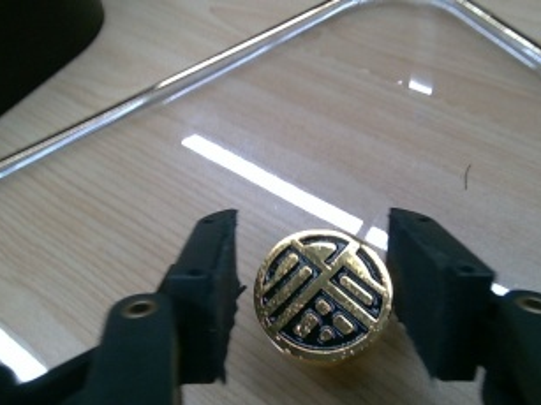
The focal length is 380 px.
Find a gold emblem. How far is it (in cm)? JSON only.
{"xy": [323, 286], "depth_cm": 9.2}
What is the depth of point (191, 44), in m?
0.191
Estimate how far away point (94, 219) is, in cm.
14.6
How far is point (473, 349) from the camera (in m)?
0.071
